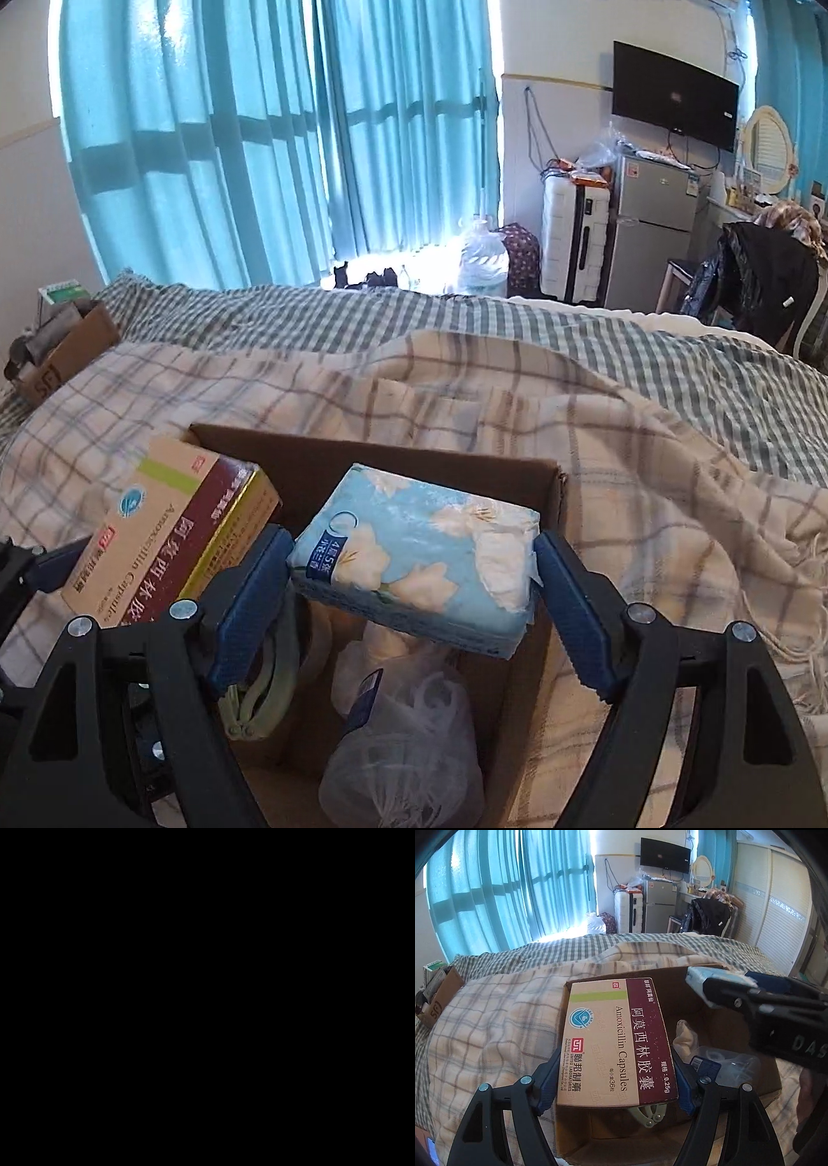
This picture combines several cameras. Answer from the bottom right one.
The straight-line distance between the Amoxicillin box at pixel (614,1045) and pixel (535,1024) is 7 inches.
From the viewpoint of this photo, the Amoxicillin box at pixel (614,1045) is 4 inches away.
Comparing how far pixel (537,898) and pixel (535,1024) are from the camera, the farther is pixel (537,898).
The range from the camera to pixel (528,885) is 53 inches.
Of pixel (526,1019) and pixel (496,956), the camera is farther from pixel (496,956).
